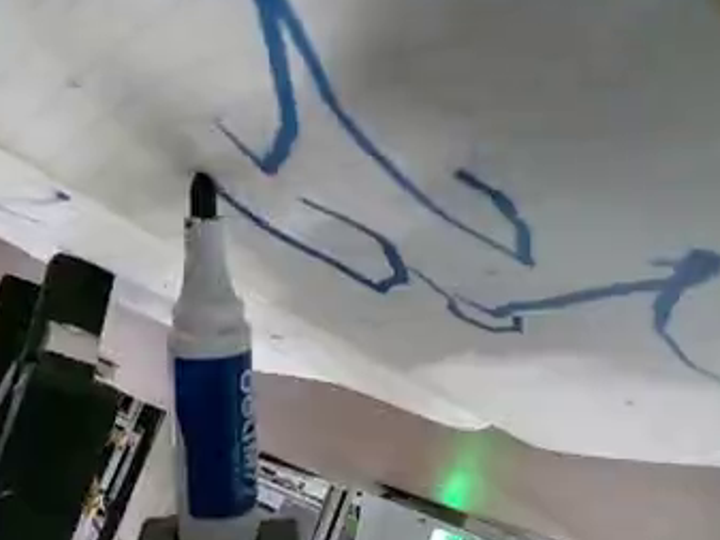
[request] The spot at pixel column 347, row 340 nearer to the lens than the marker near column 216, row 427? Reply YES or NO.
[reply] NO.
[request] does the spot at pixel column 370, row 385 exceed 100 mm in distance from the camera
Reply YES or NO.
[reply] YES.
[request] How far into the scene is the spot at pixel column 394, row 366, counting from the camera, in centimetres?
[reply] About 21.4 cm.
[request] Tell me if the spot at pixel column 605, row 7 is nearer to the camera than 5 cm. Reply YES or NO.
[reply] NO.
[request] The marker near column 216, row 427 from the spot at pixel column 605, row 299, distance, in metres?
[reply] About 0.064 m.
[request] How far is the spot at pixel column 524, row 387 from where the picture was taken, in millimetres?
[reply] About 183 mm.
